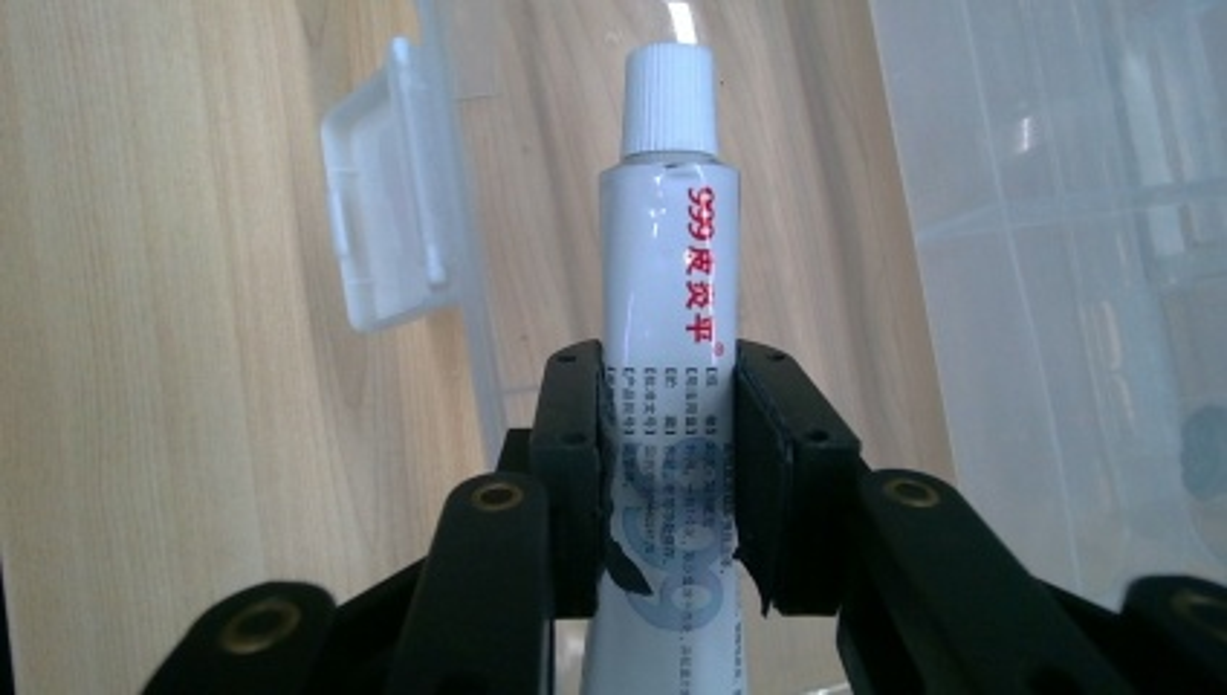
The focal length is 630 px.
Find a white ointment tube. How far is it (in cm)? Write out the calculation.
Location: (667, 273)
Edge pixels: (606, 367), (733, 367)
Size in the image = 733 - 606 = 127 px
Real size: about 1.9 cm
Depth = focal length * real size / size in the image = 630 * 1.9 / 127 = 9.4 cm
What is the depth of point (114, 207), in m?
0.227
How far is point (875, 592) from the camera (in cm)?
6.8
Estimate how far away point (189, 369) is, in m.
0.228
